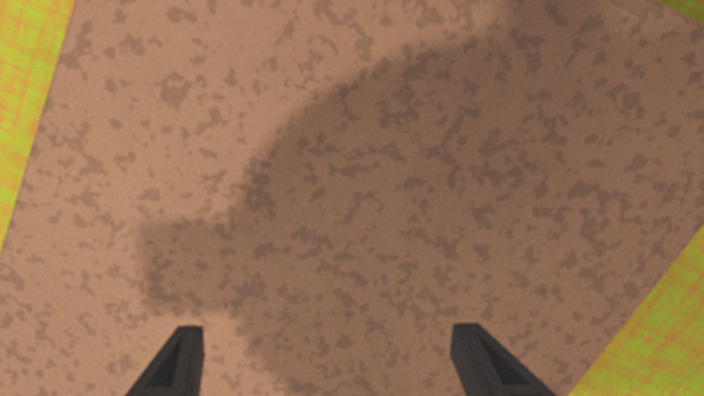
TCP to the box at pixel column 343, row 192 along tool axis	2.7 centimetres.
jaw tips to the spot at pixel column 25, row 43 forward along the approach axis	5.5 centimetres.
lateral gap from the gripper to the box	0.5 centimetres to the right.
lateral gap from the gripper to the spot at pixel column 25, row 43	6.6 centimetres to the left.
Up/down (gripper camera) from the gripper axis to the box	Up.
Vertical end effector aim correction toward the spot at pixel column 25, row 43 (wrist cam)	Up.
